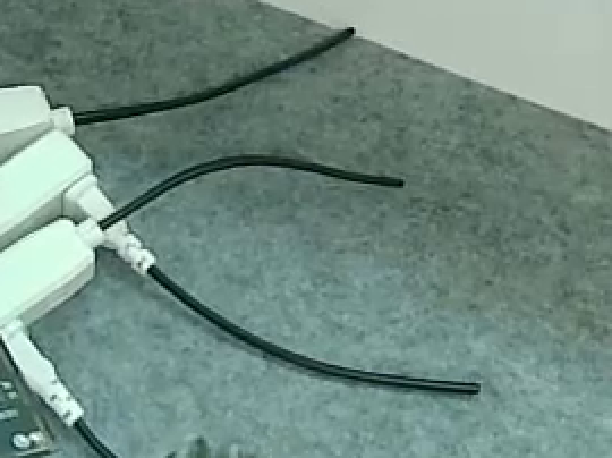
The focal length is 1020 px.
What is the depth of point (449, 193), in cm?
40.6
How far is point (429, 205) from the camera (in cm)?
40.2
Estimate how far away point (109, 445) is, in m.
0.342
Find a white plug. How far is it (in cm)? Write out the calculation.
Position in the image: (48, 266)
Endpoints: (3, 253), (42, 314)
Size in the image = sqrt((42 - 3)^2 + (314 - 253)^2) = 72 px
Actual size ≈ 2.4 cm
Depth = focal length * actual size / size in the image = 1020 * 2.4 / 72 = 34.0 cm
